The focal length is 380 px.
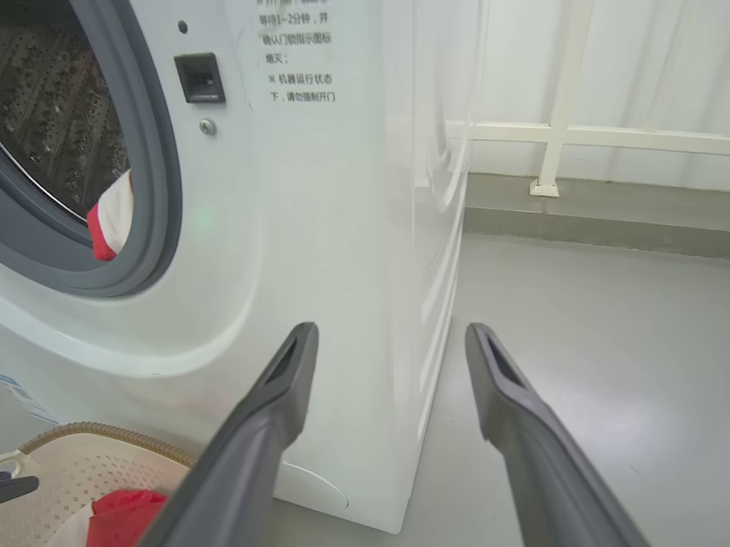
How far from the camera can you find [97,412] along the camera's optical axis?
0.465 meters

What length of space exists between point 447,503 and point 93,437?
0.445 m

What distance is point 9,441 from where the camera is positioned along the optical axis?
0.586m

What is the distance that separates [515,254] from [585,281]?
18.7 cm

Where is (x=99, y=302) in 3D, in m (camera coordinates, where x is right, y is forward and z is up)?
(-0.249, 0.351, -0.028)

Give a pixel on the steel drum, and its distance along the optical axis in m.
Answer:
[45, 115], 0.548 m

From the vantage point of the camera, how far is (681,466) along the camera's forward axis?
1.560 feet

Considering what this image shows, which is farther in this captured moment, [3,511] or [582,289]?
[582,289]

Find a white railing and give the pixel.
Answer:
[563,137]

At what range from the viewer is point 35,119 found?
1.761 feet

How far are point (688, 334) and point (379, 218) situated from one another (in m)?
0.819

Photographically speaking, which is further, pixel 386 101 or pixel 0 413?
pixel 0 413

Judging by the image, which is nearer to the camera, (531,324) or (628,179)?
(531,324)

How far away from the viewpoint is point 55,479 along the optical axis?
427mm

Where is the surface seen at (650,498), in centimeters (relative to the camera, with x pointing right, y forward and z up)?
(37.8, 44.4, -29.8)

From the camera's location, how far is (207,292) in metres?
0.290

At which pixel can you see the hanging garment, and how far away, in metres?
[109,221], 0.315 metres

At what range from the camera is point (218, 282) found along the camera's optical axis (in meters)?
0.279

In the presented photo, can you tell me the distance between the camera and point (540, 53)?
0.986 metres

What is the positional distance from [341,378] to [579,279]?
31.27 inches
